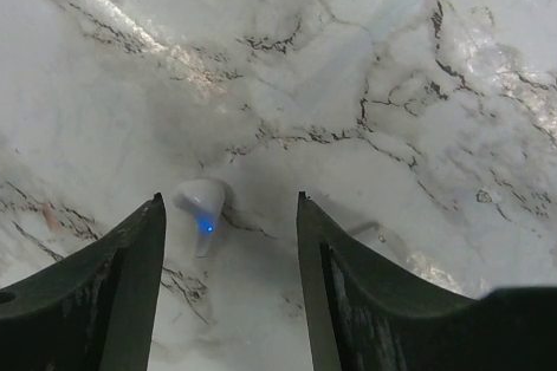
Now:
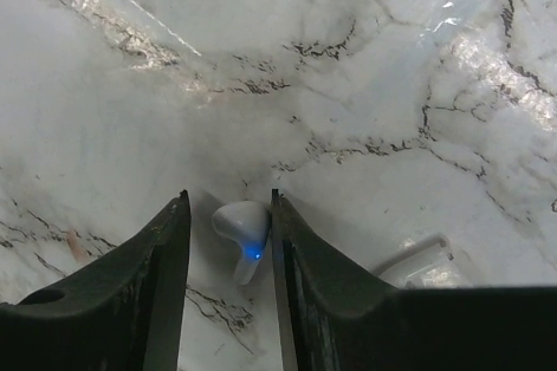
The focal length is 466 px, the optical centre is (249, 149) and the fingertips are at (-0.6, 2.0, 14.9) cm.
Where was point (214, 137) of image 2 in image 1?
[174, 121]
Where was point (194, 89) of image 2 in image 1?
[157, 75]
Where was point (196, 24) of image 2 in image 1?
[160, 16]
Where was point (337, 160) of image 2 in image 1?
[284, 146]
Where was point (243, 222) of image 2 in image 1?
[199, 199]
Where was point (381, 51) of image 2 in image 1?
[324, 47]
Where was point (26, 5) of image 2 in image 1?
out of view
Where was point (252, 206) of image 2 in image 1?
[208, 184]
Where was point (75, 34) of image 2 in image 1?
[52, 22]
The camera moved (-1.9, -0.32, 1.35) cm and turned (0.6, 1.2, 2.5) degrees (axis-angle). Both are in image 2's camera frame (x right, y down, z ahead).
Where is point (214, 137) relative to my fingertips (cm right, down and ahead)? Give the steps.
Same point in image 1: (174, 121)
Lens distortion: small
Corrected for the turn = (174, 121) rotated by (-0.6, -1.2, -2.5) degrees = (163, 129)
Shift in x = 163 − 214 = -51 px
Pixels from centre = 163 − 249 = -86 px
Depth = (focal length × move right − pixels from centre × move ahead) / shift = (466 × (-1.9) − (-86) × 1.35) / (-51) = (-885.4 − (-116.1)) / (-51) = -769.3 / (-51) = 15.1 cm
Right of the camera = (x − centre x) × depth / focal length = (214 − 249) × 15.1 / 466 = -1.1 cm
Down from the camera = (y − centre y) × depth / focal length = (137 − 149) × 15.1 / 466 = -0.4 cm
Offset = (right, down, depth) − fingertips = (-1.1, -0.4, 15.1) − (-0.6, 2.0, 14.9) = (-0.5, -2.4, 0.2) cm
If I closed now, would that point be between the fingertips? no
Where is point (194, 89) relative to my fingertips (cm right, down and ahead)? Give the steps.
Same point in image 1: (157, 75)
Lens distortion: small
Corrected for the turn = (157, 75) rotated by (-0.6, -1.2, -2.5) degrees = (144, 84)
Shift in x = 144 − 194 = -50 px
Pixels from centre = 144 − 249 = -105 px
Depth = (focal length × move right − pixels from centre × move ahead) / shift = (466 × (-1.9) − (-105) × 1.35) / (-50) = (-885.4 − (-141.75)) / (-50) = -743.65 / (-50) = 14.9 cm
Right of the camera = (x − centre x) × depth / focal length = (194 − 249) × 14.9 / 466 = -1.8 cm
Down from the camera = (y − centre y) × depth / focal length = (89 − 149) × 14.9 / 466 = -1.9 cm
Offset = (right, down, depth) − fingertips = (-1.8, -1.9, 14.9) − (-0.6, 2.0, 14.9) = (-1.2, -3.9, 0.0) cm
If I closed now, would that point be between the fingertips? no
